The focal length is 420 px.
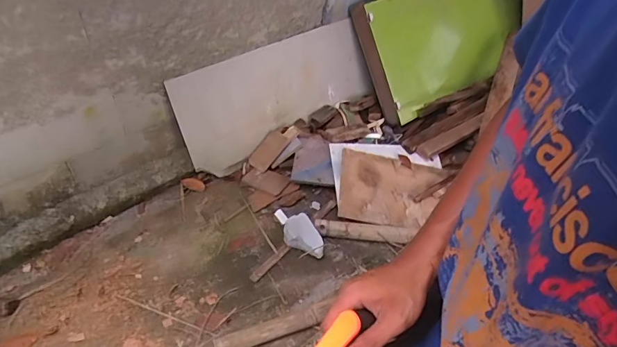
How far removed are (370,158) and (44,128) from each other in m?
1.217

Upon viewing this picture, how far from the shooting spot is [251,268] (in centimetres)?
150.0

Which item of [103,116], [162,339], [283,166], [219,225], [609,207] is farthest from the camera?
[283,166]

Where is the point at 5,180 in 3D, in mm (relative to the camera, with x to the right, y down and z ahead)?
(-977, 24, 1352)

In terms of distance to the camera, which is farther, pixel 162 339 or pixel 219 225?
pixel 219 225

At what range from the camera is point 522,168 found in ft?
0.933

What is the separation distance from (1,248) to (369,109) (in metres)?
1.592

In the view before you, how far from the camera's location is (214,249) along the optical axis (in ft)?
5.079

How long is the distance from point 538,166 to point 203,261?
138.8 cm

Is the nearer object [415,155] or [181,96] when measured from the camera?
[181,96]

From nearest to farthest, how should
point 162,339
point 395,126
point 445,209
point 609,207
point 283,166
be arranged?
point 609,207 < point 445,209 < point 162,339 < point 283,166 < point 395,126

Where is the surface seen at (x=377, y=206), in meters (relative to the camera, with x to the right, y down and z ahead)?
(0.273, 0.130, 1.656)

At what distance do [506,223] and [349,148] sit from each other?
60.99 inches

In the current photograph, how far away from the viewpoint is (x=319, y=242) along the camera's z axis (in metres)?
1.509

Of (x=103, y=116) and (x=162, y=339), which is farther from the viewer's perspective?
(x=103, y=116)

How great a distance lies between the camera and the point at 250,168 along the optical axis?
179.3cm

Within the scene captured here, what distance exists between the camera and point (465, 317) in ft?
1.043

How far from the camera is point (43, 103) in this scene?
1.292 metres

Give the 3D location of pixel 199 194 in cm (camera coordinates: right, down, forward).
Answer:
(-44.3, 8.6, 170.8)

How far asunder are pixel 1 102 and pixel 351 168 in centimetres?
120.8

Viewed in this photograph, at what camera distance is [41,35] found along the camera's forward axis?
3.765 ft

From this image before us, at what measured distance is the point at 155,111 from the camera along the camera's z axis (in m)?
1.577

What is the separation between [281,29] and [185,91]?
48.4 centimetres
